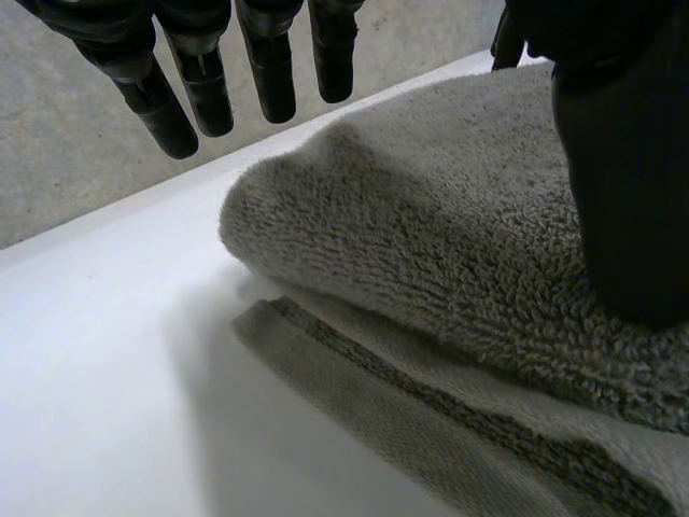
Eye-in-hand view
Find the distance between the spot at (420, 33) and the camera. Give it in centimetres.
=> 78.8 cm
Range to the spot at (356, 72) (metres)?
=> 0.742 m
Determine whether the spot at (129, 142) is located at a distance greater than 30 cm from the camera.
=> Yes
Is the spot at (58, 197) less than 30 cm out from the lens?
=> No
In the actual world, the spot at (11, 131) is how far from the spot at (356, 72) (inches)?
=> 20.4 in
